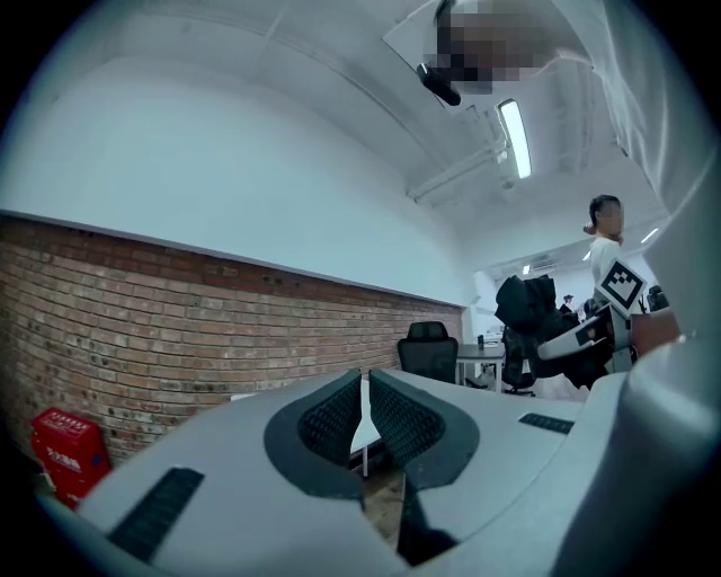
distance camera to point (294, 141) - 99.1cm
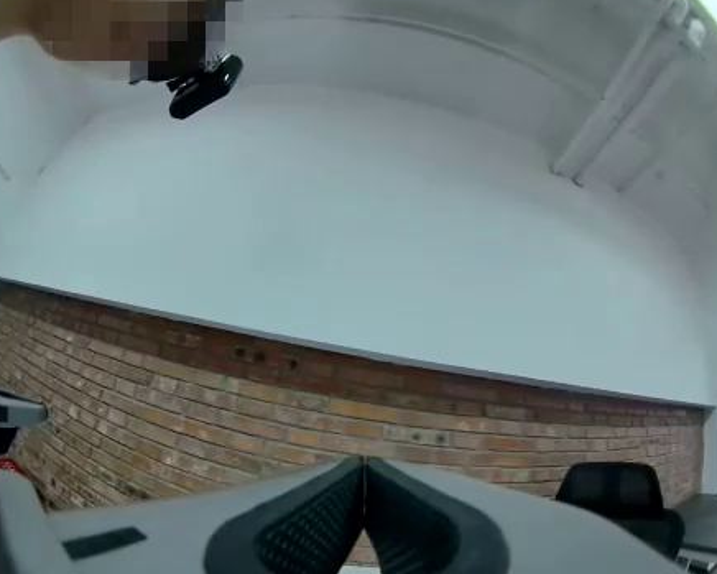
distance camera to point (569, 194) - 119.9cm
